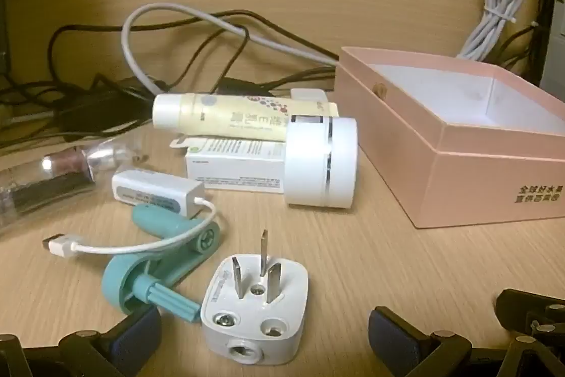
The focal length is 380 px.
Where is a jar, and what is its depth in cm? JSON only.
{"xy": [323, 163], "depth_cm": 19.4}
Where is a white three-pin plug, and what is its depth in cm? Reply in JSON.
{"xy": [256, 312], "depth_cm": 13.9}
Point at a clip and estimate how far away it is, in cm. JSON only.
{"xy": [156, 269], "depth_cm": 16.4}
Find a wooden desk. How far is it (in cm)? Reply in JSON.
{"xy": [363, 274], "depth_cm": 18.4}
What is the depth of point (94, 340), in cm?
9.4
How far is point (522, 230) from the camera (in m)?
0.208
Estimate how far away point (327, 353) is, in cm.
14.8
